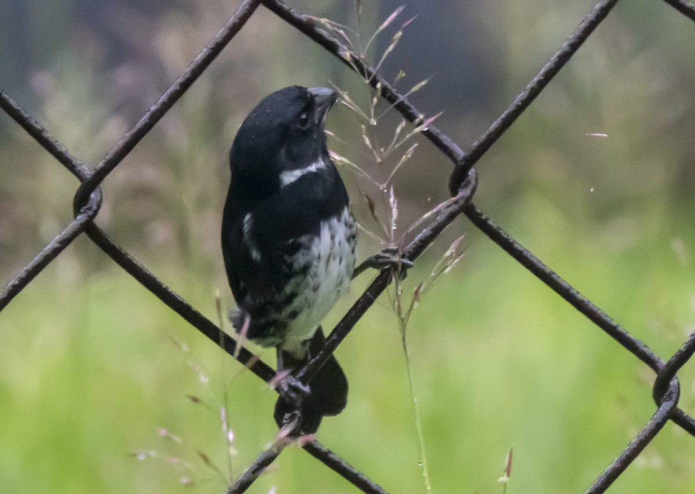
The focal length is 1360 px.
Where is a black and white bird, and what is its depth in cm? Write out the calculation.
Location: (288, 239)
Endpoints: (280, 91), (302, 431)
Apparent size = √((302 − 280)² + (431 − 91)²) = 341 px
Physical size ≈ 9.5 cm
Depth = focal length × physical size / apparent size = 1360 × 9.5 / 341 = 37.9 cm
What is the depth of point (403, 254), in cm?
30.3
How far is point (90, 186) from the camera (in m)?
0.283
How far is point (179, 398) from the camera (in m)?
0.506
